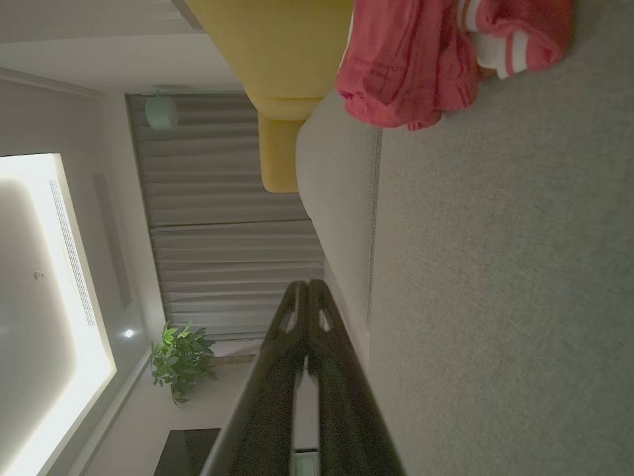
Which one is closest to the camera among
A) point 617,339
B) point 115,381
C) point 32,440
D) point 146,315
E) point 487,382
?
point 617,339

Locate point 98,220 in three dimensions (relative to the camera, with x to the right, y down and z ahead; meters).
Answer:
(-2.071, -0.168, 3.014)

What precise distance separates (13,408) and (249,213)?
2.506 meters

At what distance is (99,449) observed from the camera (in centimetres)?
248.2

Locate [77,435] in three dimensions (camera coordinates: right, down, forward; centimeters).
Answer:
(-195.7, 160.6, 242.2)

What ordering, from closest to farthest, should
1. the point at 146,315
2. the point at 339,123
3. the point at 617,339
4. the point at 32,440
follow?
the point at 617,339, the point at 339,123, the point at 32,440, the point at 146,315

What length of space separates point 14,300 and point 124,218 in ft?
4.633

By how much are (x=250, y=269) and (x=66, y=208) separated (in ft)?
6.020

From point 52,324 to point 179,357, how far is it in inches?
45.59

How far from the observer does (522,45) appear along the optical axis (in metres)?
0.147

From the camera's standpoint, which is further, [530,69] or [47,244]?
[47,244]

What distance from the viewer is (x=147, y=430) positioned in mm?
2673

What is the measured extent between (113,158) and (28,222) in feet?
3.882

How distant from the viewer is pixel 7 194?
2.047m

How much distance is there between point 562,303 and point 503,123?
0.302ft

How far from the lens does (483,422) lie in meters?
0.183

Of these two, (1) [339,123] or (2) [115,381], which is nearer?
(1) [339,123]

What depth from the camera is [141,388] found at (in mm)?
3155

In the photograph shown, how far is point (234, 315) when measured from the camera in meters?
3.839

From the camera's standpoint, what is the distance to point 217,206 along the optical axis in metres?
3.516

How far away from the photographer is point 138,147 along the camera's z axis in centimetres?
327.6

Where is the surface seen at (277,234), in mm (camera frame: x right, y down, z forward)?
(-452, -38, 3681)

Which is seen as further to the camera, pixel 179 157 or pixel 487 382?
pixel 179 157
